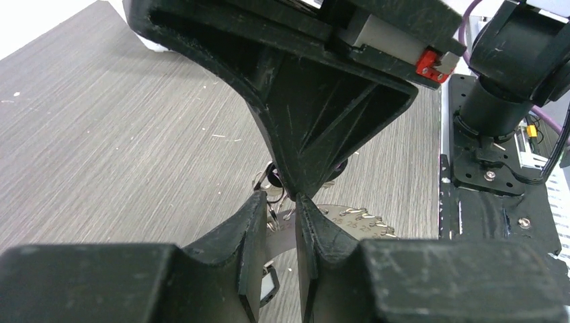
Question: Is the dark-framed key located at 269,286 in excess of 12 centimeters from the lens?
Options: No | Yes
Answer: Yes

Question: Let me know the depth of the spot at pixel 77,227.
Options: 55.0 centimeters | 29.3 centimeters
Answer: 29.3 centimeters

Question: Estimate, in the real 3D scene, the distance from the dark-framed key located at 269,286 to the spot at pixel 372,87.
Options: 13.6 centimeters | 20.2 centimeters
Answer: 20.2 centimeters

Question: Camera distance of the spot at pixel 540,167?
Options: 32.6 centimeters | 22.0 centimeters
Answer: 32.6 centimeters

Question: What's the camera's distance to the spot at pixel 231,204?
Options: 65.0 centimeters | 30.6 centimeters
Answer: 30.6 centimeters

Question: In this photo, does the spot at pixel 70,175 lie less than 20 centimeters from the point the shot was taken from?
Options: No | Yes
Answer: No

